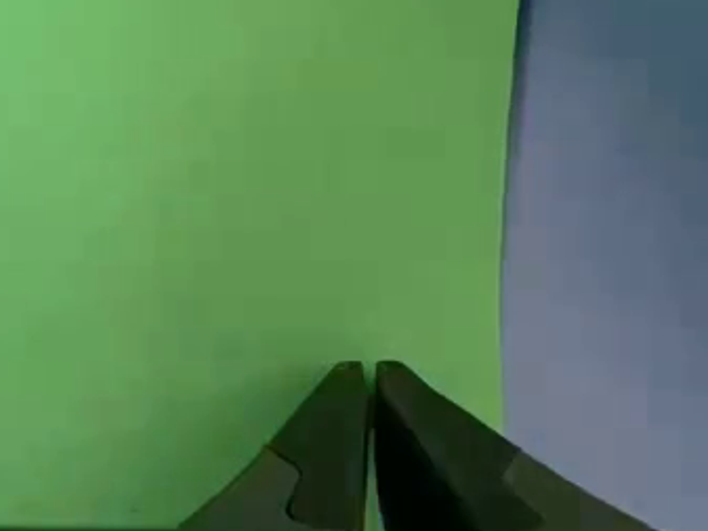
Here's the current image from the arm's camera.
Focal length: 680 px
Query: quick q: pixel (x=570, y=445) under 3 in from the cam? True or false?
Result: false
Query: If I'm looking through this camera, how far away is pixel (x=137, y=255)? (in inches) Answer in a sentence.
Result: The depth of pixel (x=137, y=255) is 3.9 in.
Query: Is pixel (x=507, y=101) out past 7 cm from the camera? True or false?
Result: true
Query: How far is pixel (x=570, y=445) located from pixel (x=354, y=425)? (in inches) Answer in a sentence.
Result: From pixel (x=570, y=445) to pixel (x=354, y=425) it is 2.2 in.
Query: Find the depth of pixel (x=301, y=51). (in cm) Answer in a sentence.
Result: From the lens, pixel (x=301, y=51) is about 11.7 cm away.
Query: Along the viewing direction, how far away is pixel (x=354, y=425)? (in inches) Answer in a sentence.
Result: Looking through the camera, pixel (x=354, y=425) is about 3.1 in away.
